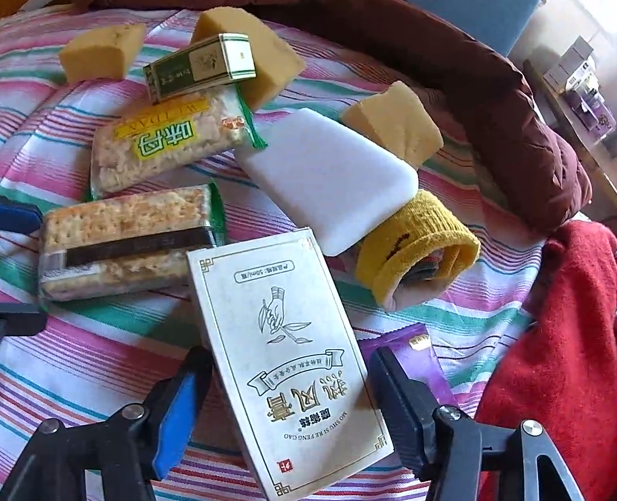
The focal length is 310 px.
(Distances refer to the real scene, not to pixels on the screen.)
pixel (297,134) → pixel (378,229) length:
7.2 cm
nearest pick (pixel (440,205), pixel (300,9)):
pixel (440,205)
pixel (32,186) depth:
13.3 cm
